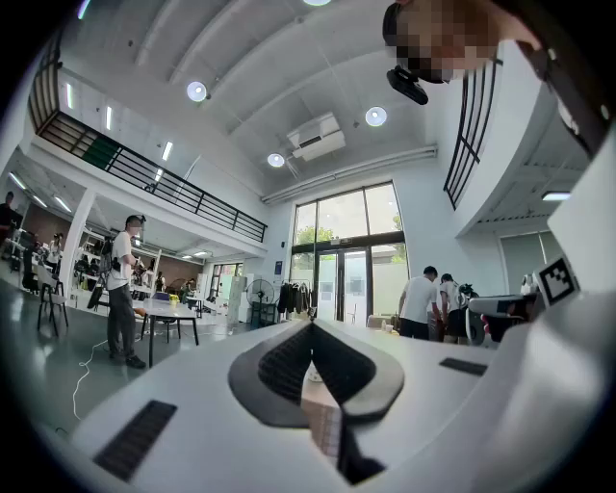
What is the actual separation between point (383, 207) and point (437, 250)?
1904 mm

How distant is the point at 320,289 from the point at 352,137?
4911 millimetres

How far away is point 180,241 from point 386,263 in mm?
7035

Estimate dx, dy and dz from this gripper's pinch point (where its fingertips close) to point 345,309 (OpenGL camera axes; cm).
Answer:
(97.8, -166.5, -360.6)

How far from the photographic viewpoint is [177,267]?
18.192ft

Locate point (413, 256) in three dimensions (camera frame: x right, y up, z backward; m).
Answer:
(2.464, -0.233, -2.990)

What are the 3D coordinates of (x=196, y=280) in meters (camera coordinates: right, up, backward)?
(-5.808, -1.763, -6.332)

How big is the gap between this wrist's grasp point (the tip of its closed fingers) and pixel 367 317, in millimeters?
3983

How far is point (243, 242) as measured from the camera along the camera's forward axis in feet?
15.15

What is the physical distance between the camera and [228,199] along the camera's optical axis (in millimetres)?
4476

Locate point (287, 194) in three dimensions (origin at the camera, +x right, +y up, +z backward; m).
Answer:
(-0.822, 1.976, -5.309)

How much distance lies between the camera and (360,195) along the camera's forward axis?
442.2 cm

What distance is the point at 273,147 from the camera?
4620mm

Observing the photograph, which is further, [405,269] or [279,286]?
[279,286]

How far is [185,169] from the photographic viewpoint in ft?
13.44

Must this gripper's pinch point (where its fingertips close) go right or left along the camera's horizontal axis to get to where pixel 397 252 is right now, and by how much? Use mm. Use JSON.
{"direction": "right", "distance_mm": 2317}

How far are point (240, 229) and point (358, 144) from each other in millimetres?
4992

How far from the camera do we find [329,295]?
4058 millimetres

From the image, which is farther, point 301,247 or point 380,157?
point 301,247

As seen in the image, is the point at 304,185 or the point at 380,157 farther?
the point at 304,185

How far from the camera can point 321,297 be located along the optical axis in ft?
13.65

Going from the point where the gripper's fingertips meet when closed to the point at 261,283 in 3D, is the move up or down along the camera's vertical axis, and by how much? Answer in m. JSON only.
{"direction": "down", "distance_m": 1.019}

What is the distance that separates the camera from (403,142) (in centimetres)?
356.3

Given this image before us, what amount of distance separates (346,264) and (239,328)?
367.0 centimetres

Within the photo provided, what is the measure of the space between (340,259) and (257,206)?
12.708 ft
